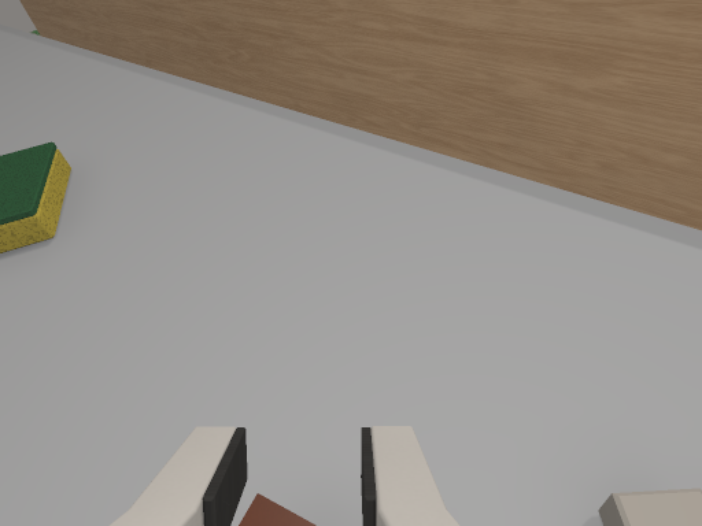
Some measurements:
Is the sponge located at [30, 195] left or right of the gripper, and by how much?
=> For the sponge located at [30, 195]: 233mm to the left.
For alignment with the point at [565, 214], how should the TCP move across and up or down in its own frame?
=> Shift it 149mm to the right and 42mm up.
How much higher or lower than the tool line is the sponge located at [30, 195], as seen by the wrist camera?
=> Around 54mm up, I think.
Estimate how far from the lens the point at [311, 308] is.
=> Its depth is about 270mm.
